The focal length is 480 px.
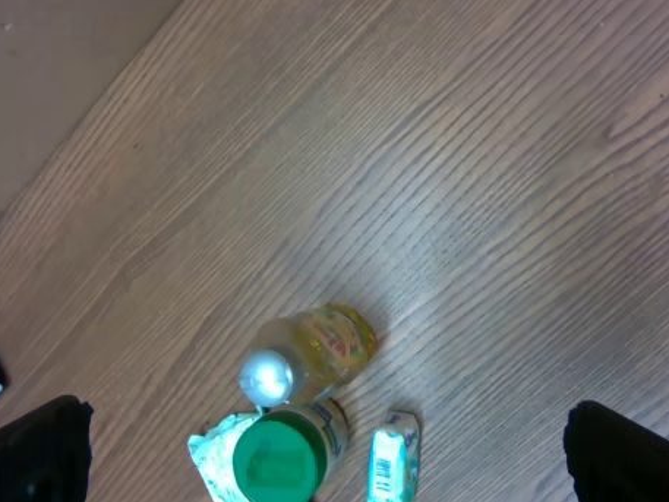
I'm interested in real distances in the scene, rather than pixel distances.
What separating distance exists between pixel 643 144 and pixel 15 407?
2.127 ft

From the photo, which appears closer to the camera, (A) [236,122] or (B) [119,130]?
(A) [236,122]

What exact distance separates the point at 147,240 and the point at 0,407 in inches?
10.24

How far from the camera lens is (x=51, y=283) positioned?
1.650 ft

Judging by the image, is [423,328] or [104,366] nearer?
[423,328]

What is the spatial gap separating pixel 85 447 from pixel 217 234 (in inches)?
14.24

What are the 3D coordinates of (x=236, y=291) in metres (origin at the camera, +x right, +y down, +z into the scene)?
(-0.091, 0.038, 0.441)

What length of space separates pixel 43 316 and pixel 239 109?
0.306 m

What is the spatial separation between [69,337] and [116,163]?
18.8 centimetres

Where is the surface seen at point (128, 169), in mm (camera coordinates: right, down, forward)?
(-208, -83, 479)

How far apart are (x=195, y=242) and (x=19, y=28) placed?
0.737 ft

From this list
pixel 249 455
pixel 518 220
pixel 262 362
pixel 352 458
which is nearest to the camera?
pixel 262 362

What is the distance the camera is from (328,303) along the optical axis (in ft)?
1.364

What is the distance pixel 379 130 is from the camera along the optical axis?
40.7cm

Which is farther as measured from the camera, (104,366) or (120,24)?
(104,366)

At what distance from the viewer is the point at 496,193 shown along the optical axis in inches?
14.91

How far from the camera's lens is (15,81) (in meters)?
0.419

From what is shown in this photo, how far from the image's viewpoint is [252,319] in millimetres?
436

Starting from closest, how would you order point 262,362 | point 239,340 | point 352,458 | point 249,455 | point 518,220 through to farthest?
point 262,362 → point 249,455 → point 518,220 → point 352,458 → point 239,340

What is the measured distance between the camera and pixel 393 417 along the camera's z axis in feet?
1.275

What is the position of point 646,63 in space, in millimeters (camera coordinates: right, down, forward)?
(234, -141, 351)

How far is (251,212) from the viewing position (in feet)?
1.441

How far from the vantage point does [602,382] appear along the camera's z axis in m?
0.353
